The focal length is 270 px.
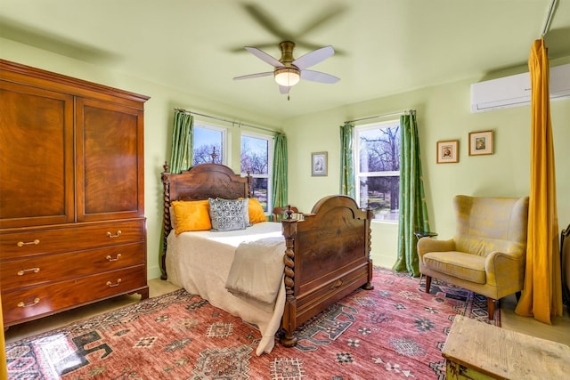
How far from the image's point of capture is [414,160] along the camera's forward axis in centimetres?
360

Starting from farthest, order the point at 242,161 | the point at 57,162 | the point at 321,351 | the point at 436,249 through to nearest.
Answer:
the point at 242,161 > the point at 436,249 > the point at 57,162 > the point at 321,351

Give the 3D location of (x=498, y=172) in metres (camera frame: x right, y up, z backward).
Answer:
(2.53, 0.21, -3.15)

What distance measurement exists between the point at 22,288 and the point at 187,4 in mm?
2532

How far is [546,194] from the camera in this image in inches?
92.0

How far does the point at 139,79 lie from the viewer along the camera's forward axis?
3295 millimetres

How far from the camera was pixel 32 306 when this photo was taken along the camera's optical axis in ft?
6.98

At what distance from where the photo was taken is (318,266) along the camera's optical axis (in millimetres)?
2295

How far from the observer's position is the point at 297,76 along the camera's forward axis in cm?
245

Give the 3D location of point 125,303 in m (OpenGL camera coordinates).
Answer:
(-1.64, -1.16, -2.72)

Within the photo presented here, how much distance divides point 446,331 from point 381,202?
223 centimetres

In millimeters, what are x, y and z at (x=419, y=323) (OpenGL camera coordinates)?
(1177, -1165, -2316)

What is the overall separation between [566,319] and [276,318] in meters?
2.64

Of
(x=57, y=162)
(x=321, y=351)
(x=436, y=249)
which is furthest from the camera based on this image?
(x=436, y=249)

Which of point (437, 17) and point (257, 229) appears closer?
point (437, 17)

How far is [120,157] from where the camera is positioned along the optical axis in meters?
2.63

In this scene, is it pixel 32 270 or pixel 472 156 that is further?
pixel 472 156

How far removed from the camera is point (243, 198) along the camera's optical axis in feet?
13.1

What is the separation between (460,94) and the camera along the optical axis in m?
3.36

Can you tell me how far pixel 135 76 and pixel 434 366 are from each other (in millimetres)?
4081

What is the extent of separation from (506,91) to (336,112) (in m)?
2.26

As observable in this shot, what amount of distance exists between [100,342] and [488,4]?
3.87m

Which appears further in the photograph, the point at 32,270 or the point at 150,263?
the point at 150,263
